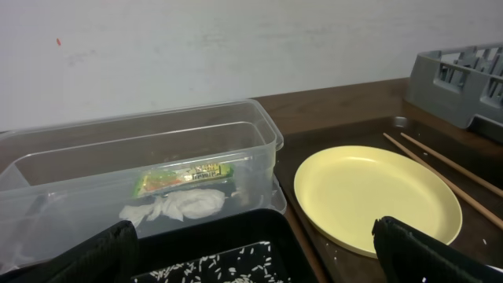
Compared with the jaws, is the plate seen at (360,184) on the left or the right?
Answer: right
Distance from the jaw tips to the plate along the approach axis? Measure in cm.
Answer: 21.2 cm
